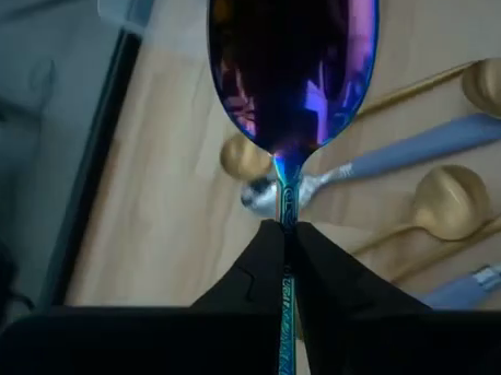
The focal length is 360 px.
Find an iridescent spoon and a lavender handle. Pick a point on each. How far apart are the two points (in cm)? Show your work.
Iridescent spoon: at (293, 30), depth ~ 9.0 cm
Lavender handle: at (475, 129), depth ~ 19.6 cm
Difference across the image ~ 11.1 cm
Depth difference = 19.6 - 9.0 = 10.6 cm
Straight-line distance = sqrt(difference across the image**2 + depth difference**2) = sqrt(11.1**2 + 10.6**2) = 15.3 cm
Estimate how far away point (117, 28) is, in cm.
39.4
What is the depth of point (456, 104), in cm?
21.0
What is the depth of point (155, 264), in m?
0.307
